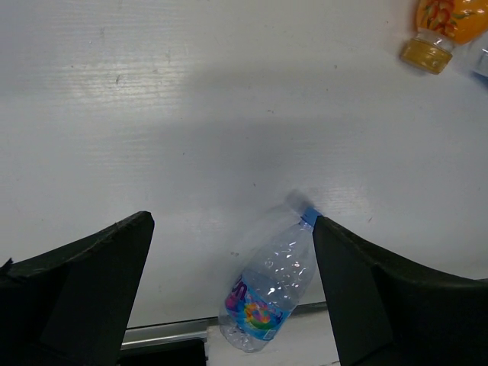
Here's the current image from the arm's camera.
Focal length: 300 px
If you index the photo as a matrix with rows counted from the top, does the orange bottle at <447, 23> sit in an earlier row than the coloured label at <256, 316>?
=> Yes
Measuring how far the orange bottle at <447, 23> is from the coloured label at <256, 316>, with the tape's end hooked on the coloured label at <256, 316>, which way does the tape run across the photo: right or left?
=> Right
Would the orange bottle at <447, 23> appear on the right or left if this photo were shown unmirrored?
=> Right
